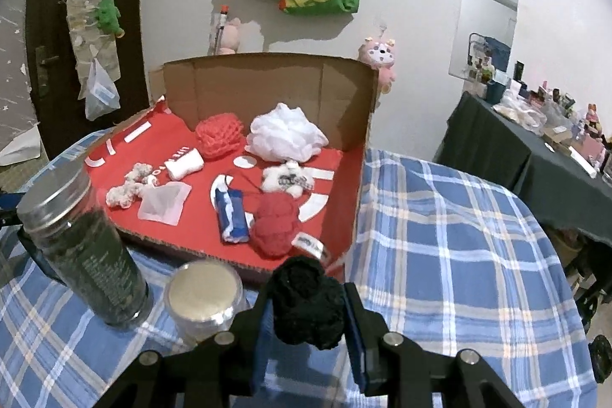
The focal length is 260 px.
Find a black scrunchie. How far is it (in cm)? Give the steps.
Position in the image: (307, 304)
Edges: (300, 256), (311, 344)
Apparent span = √((311 - 300)² + (344 - 256)²) = 89 px
True span ≈ 3.7 cm
Distance from the camera = focal length · true span / apparent span = 260 · 3.7 / 89 = 10.8 cm
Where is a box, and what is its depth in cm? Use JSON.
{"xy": [264, 80], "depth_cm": 32.8}
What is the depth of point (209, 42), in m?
1.051
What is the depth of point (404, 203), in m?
0.292
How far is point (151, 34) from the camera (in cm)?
103.5
